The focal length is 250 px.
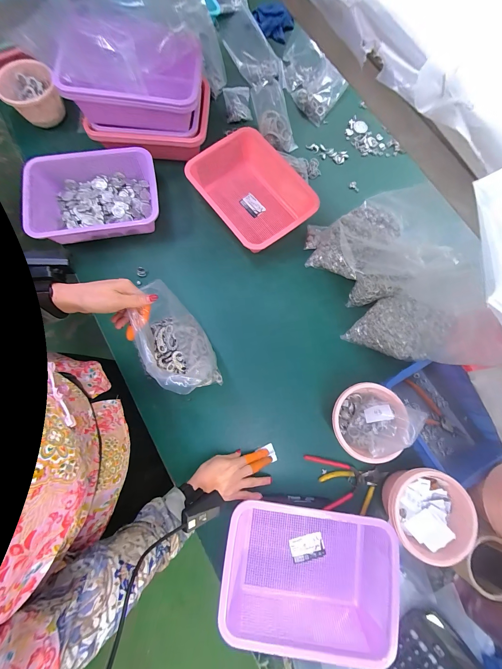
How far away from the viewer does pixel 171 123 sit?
60.8 centimetres

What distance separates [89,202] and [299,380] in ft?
2.32

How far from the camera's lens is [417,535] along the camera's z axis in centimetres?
49.8

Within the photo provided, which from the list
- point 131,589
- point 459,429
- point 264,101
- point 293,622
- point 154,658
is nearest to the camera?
point 131,589

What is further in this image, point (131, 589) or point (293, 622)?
point (293, 622)

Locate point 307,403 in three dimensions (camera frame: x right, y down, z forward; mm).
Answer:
(141, 172, 630)

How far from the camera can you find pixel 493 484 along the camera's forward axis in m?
0.50

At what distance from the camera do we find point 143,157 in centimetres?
64.8

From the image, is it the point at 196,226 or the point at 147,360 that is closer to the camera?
the point at 147,360

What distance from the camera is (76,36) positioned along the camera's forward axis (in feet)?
1.80

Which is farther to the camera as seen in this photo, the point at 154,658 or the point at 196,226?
the point at 154,658

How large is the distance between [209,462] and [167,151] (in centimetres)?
78.4

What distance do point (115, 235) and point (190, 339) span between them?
37.9 centimetres

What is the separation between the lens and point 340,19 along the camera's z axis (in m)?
0.19

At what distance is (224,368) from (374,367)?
372mm

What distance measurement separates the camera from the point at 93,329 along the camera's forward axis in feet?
4.93

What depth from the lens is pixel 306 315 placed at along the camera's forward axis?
659 mm

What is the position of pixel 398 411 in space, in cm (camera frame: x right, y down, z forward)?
(30.2, 15.8, 51.9)

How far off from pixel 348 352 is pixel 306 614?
53.0 centimetres

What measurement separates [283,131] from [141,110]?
373mm

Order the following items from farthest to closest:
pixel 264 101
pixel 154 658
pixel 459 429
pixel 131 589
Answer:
pixel 154 658
pixel 264 101
pixel 459 429
pixel 131 589

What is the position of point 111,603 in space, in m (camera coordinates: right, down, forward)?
(-0.165, 0.318, 0.298)

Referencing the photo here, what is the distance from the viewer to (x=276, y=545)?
531 mm
